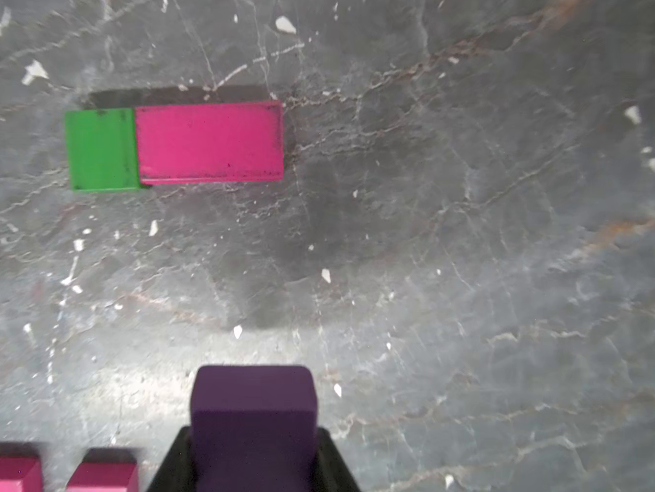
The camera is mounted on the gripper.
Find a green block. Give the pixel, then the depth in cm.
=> [101, 150], 11.9 centimetres
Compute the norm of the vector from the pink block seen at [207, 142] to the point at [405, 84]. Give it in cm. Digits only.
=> 9.1
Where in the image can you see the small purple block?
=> [253, 428]
